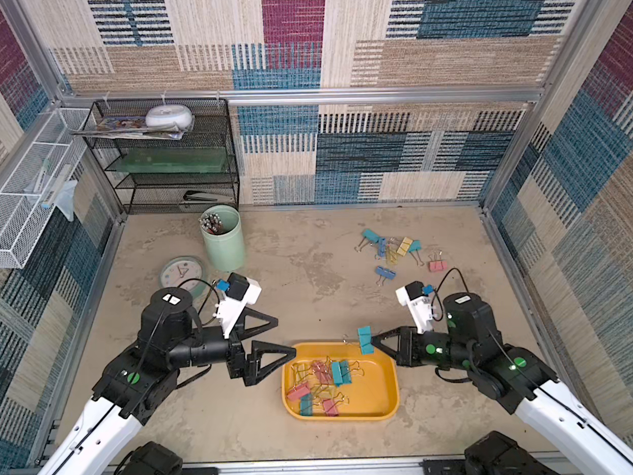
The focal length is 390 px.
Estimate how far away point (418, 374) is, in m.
0.893
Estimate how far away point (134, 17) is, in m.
0.819
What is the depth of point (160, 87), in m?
0.942
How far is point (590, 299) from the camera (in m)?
0.855
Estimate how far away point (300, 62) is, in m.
0.911
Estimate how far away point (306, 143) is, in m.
1.100
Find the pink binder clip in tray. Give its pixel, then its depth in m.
(296, 393), 0.844 m
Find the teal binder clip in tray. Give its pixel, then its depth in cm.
(306, 400), 83.6 cm
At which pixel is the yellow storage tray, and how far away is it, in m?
(306, 350), 0.923 m
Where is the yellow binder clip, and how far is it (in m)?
(301, 371), 0.878 m
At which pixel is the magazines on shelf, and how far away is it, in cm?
(125, 126), 93.6 cm
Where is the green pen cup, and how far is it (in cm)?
(221, 225), 96.4 cm
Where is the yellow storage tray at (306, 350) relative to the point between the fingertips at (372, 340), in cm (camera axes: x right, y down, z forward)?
-11.8, 6.9, 17.6
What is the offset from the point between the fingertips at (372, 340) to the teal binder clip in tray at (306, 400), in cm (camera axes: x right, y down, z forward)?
-12.2, 15.3, 9.0
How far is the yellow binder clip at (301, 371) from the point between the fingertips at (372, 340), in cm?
21.3
